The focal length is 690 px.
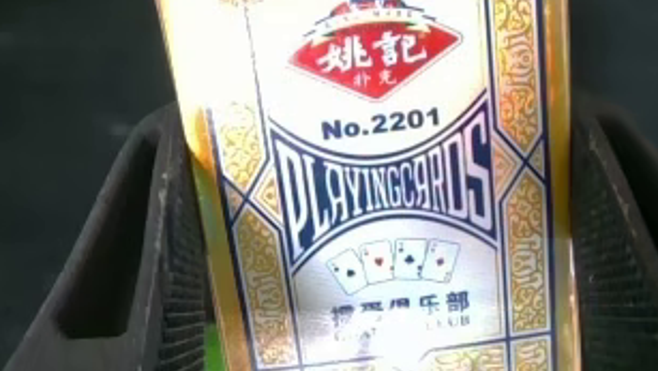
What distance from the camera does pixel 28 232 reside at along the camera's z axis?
20.0 centimetres

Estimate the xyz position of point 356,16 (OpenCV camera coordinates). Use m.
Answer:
(0.004, -0.023, 0.094)

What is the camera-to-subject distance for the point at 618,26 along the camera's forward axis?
20.9cm

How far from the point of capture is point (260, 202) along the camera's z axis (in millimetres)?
102

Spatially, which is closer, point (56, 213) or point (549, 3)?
point (549, 3)

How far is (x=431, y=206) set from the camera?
4.10 inches

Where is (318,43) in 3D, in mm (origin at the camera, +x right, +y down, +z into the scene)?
(-1, -20, 95)

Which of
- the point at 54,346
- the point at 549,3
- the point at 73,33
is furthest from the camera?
the point at 73,33

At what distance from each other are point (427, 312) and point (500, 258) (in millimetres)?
14

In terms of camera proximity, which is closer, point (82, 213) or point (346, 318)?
point (346, 318)

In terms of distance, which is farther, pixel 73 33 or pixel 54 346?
pixel 73 33

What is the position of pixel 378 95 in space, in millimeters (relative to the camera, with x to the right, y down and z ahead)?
(7, -13, 98)

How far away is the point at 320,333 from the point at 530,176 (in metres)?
0.04

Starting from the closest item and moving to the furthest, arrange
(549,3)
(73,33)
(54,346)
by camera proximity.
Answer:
1. (54,346)
2. (549,3)
3. (73,33)

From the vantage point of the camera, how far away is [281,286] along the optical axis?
10.7cm

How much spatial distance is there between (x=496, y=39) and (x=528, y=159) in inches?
0.74

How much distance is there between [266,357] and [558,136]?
56 millimetres

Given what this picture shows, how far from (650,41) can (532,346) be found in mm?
136

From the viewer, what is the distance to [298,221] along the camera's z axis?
4.07 inches

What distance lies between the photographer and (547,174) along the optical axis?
0.10 m

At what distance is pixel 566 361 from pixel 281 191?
5.5 centimetres

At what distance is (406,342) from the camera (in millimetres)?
111

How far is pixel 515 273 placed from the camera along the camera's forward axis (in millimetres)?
109
